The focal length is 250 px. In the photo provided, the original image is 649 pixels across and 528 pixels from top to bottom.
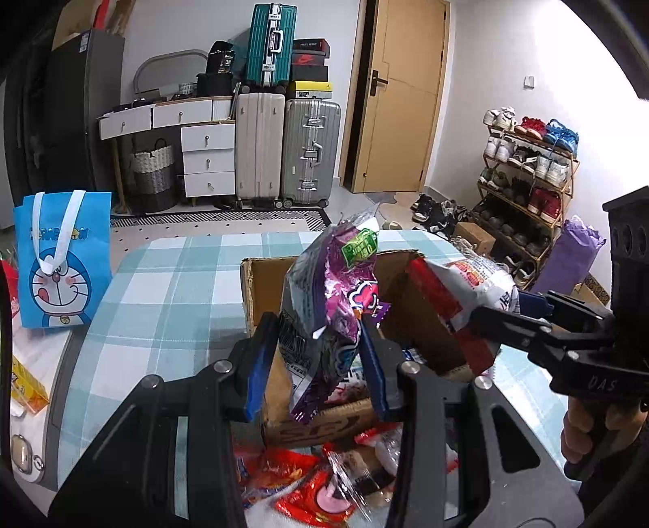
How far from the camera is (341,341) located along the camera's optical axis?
0.326 ft

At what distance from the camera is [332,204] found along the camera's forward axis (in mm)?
2357

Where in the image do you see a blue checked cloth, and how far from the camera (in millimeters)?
(170, 293), 433 millimeters

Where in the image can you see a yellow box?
(24, 390)

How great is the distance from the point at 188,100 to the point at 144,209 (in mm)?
1063

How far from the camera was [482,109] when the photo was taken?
6.108 feet

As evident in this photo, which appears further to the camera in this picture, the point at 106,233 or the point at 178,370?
the point at 106,233

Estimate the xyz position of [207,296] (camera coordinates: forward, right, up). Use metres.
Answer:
(0.443, -0.208, -0.078)

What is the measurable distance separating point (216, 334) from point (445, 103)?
3.29 m

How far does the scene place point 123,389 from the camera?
0.25m

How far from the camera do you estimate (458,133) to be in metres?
2.29

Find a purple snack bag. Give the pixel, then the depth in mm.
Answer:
(336,293), 105 mm

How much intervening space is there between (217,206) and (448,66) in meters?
3.10

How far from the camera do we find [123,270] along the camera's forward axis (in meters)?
0.46

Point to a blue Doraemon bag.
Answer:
(63, 260)

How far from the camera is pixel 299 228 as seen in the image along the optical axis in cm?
191.6

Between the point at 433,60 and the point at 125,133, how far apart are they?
319.5 cm

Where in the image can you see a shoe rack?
(527, 174)

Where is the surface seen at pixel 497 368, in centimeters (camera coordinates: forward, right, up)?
(34.7, 34.7, -21.6)

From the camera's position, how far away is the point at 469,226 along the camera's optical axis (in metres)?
1.88

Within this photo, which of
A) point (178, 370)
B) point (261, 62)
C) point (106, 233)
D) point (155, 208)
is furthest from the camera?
point (155, 208)

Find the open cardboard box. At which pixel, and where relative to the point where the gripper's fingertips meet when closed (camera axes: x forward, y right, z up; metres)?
(259, 284), offset (0.206, -0.077, -0.005)

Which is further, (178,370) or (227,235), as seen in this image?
(227,235)
